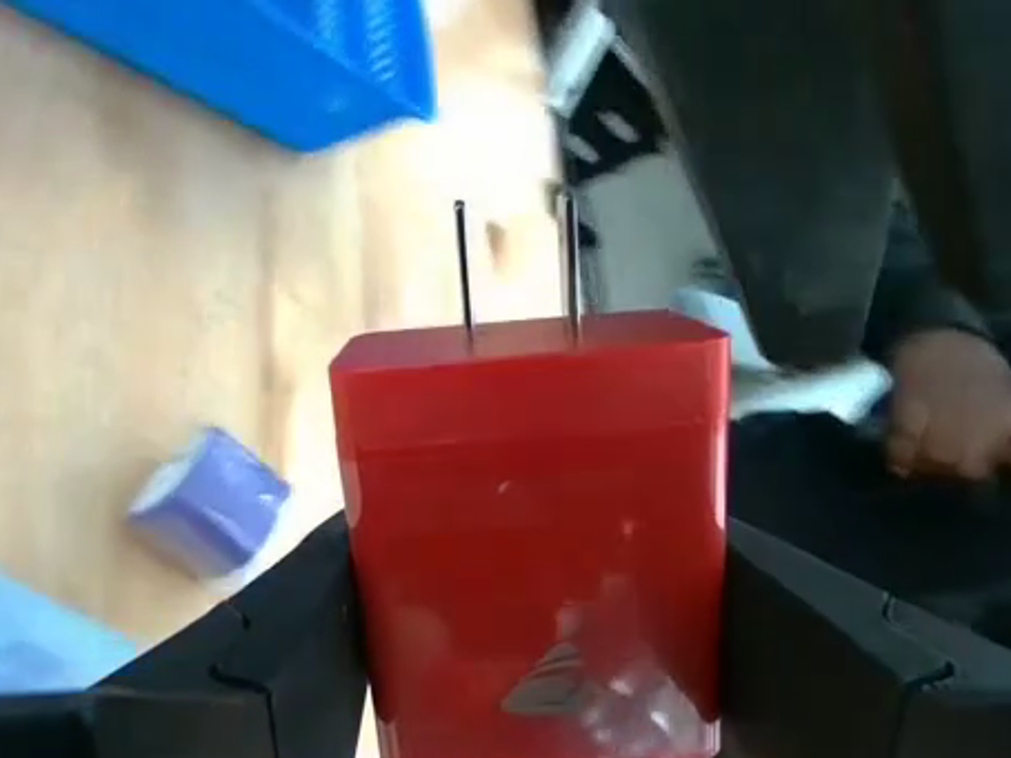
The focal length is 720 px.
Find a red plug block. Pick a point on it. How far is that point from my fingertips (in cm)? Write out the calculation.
Where the fingertips would meet: at (528, 533), depth ≈ 11.0 cm
Red plug block: at (532, 434), depth ≈ 8.4 cm
Ahead = object depth - fingertip depth = 8.4 - 11.0 = -2.6 cm
Right of the fingertips ≈ -0.2 cm
Down from the fingertips ≈ -1.6 cm
Distance = √(ahead² + right² + down²) = √((-2.6)² + (-0.2)² + (-1.6)²) = 3.1 cm
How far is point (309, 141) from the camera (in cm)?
27.2
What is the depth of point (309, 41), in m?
0.22
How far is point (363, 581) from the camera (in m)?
0.09
